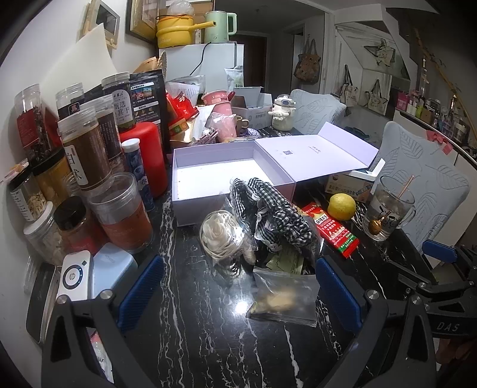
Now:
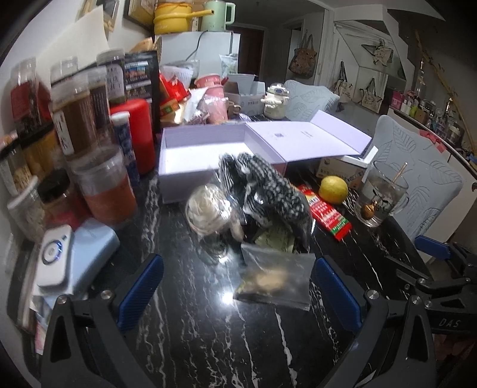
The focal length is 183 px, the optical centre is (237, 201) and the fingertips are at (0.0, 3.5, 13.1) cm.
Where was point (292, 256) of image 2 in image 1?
[300, 277]
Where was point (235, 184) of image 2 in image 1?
[246, 210]
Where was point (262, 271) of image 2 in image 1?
[272, 293]
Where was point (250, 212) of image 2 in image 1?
[261, 238]
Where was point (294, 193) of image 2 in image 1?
[302, 222]
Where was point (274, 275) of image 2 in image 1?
[284, 296]
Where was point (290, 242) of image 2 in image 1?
[299, 262]
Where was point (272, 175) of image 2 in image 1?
[281, 204]
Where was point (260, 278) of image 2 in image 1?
[271, 299]
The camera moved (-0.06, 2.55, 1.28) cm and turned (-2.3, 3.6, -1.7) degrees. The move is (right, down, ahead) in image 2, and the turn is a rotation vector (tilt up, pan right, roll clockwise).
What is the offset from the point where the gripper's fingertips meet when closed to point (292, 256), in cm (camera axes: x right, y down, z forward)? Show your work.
Match in image 1: (300, 277)
Lens distortion: too large to triangulate
Depth ~ 20.4 cm
Right of the camera ~ 6.5 cm
Down from the camera ~ 6.4 cm
Offset = (right, down, depth) - fingertips = (6.5, 6.4, 20.4) - (0.0, 3.5, 13.1) = (6.5, 2.9, 7.3) cm
Would closing now pinch that exact spot? no
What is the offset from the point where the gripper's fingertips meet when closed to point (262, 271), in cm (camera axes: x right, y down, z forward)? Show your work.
Match in image 1: (272, 293)
Lens distortion: too large to triangulate
Depth ~ 18.7 cm
Right of the camera ~ 2.7 cm
Down from the camera ~ 7.5 cm
Offset = (right, down, depth) - fingertips = (2.7, 7.5, 18.7) - (0.0, 3.5, 13.1) = (2.7, 4.0, 5.6) cm
Would closing now pinch that exact spot? no
